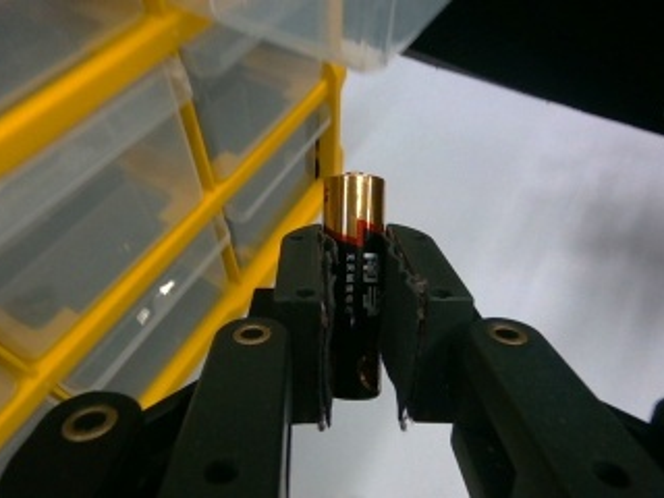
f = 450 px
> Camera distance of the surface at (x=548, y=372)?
That's 6.2 centimetres.
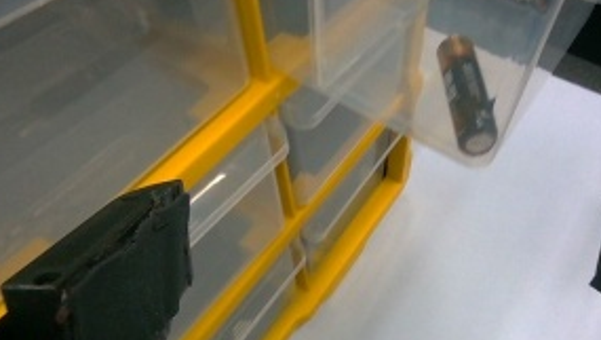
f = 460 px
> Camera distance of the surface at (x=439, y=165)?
That's 42.0 centimetres.
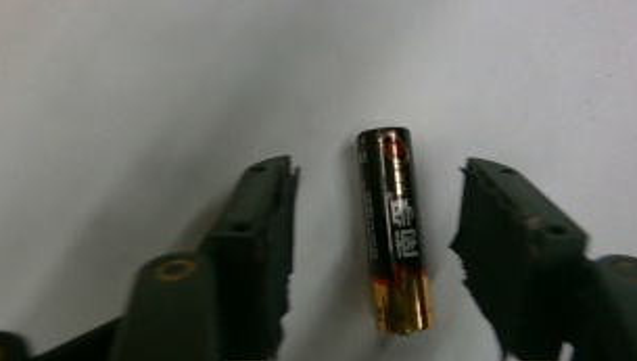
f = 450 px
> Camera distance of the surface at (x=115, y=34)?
That's 13.1 centimetres.
